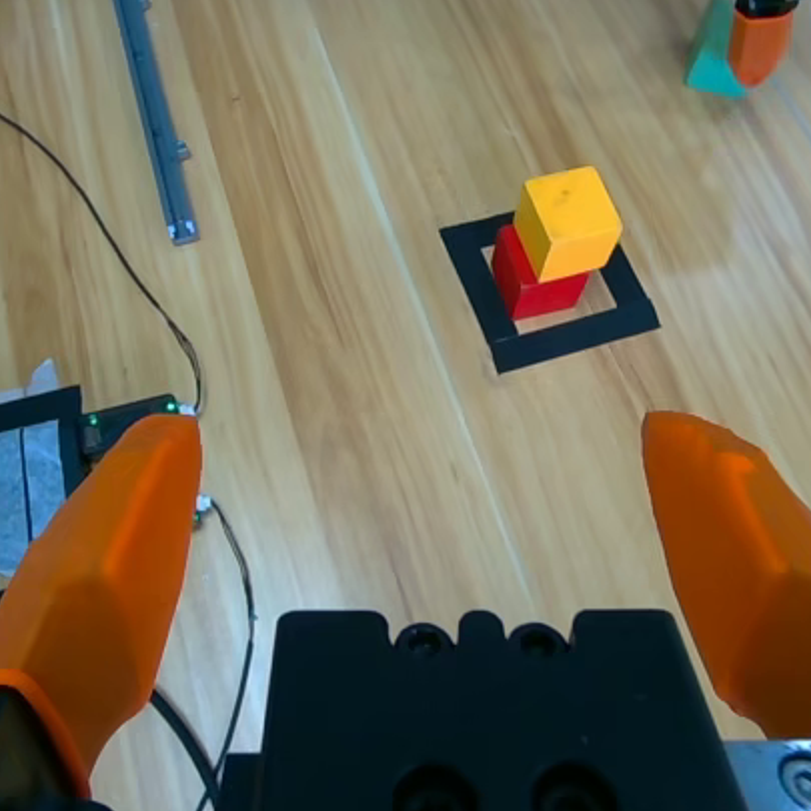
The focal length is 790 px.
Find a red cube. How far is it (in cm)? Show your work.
Pixel: (527, 299)
Edges: (490, 259), (571, 307)
Span in the image = sqrt((571 - 490)^2 + (307 - 259)^2) = 94 px
Actual span: about 5.5 cm
Depth = focal length * actual span / span in the image = 790 * 5.5 / 94 = 46.2 cm
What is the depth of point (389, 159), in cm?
50.2
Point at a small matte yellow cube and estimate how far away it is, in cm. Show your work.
Pixel: (567, 221)
Edges: (552, 175), (584, 272)
Span in the image = sqrt((584 - 552)^2 + (272 - 175)^2) = 102 px
Actual span: about 5.3 cm
Depth = focal length * actual span / span in the image = 790 * 5.3 / 102 = 41.0 cm
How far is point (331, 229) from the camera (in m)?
0.483
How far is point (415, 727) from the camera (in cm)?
7.0
